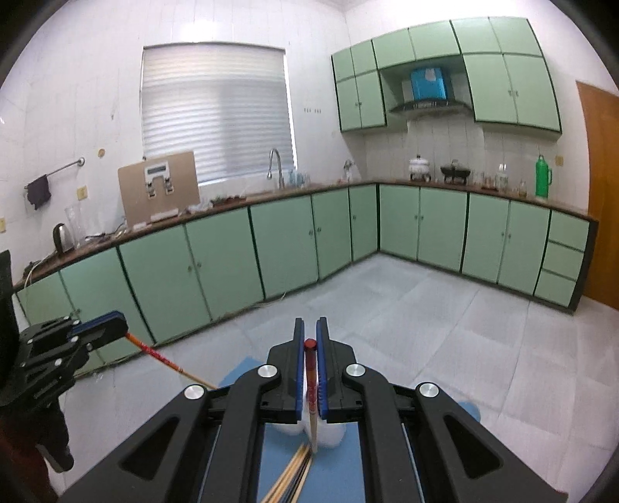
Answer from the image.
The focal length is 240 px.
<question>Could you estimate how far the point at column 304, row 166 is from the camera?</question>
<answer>2.32 m.</answer>
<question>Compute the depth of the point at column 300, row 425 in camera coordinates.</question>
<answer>It's roughly 0.35 m from the lens.</answer>
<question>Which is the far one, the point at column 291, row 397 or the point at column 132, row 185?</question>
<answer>The point at column 132, row 185 lies farther out.</answer>
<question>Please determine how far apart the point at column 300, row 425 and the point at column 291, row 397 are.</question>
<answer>I'd say 0.37 m.</answer>
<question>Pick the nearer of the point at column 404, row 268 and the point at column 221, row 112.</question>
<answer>Pretty sure it's the point at column 221, row 112.</answer>
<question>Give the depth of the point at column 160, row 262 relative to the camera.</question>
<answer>The camera is 1.21 m from the point at column 160, row 262.</answer>
